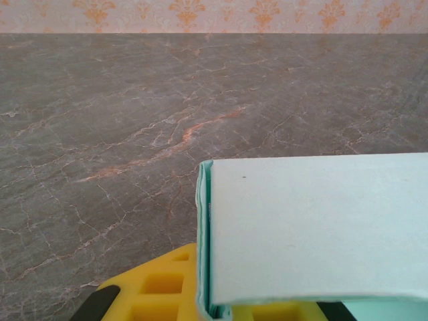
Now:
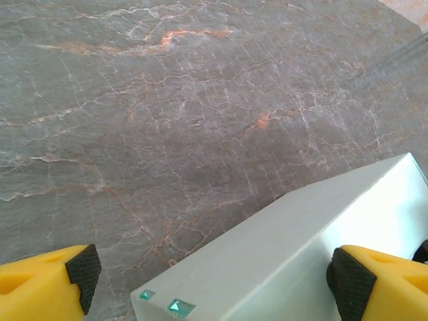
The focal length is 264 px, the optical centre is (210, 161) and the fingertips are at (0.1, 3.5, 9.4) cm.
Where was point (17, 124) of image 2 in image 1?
[65, 255]
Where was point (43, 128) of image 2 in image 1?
[89, 252]
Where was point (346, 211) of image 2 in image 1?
out of view
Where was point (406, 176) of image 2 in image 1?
out of view
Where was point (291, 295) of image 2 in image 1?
out of view
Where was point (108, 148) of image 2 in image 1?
[155, 252]
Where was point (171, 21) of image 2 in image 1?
[187, 120]
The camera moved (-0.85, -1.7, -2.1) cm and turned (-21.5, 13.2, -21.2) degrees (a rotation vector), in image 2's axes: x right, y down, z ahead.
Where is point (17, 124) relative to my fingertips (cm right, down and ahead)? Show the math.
Same point in image 1: (65, 255)
Lens distortion: small
Corrected for the turn = (65, 255) rotated by (21.5, -13.2, 21.2) degrees = (-32, 82)
Disparity in x = -32 − 17 = -49 px
Pixels from centre = -32 − 210 = -242 px
Depth = (focal length × move right − pixels from centre × move ahead) ÷ disparity = (264 × (-0.85) − (-242) × (-2.1)) ÷ (-49) = (-224.4 − 508.2) ÷ (-49) = -732.6 ÷ (-49) = 15.0 cm
Right of the camera ≈ -11.2 cm
Down from the camera ≈ -2.1 cm
Offset = (right, down, depth) − fingertips = (-11.2, -2.1, 15.0) − (0.1, 3.5, 9.4) = (-11.3, -5.6, 5.6) cm
If I closed now, would that point be between the fingertips? no
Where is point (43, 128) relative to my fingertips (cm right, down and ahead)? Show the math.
Same point in image 1: (89, 252)
Lens distortion: small
Corrected for the turn = (89, 252) rotated by (21.5, -13.2, 21.2) degrees = (0, 89)
Disparity in x = 0 − 43 = -43 px
Pixels from centre = 0 − 210 = -210 px
Depth = (focal length × move right − pixels from centre × move ahead) ÷ disparity = (264 × (-0.85) − (-210) × (-2.1)) ÷ (-43) = (-224.4 − 441) ÷ (-43) = -665.4 ÷ (-43) = 15.5 cm
Right of the camera = (x − centre x) × depth ÷ focal length = (43 − 210) × 15.5 ÷ 264 = -9.8 cm
Down from the camera = (y − centre y) × depth ÷ focal length = (128 − 161) × 15.5 ÷ 264 = -1.9 cm
Offset = (right, down, depth) − fingertips = (-9.8, -1.9, 15.5) − (0.1, 3.5, 9.4) = (-9.9, -5.4, 6.1) cm
If I closed now, would that point be between the fingertips? no
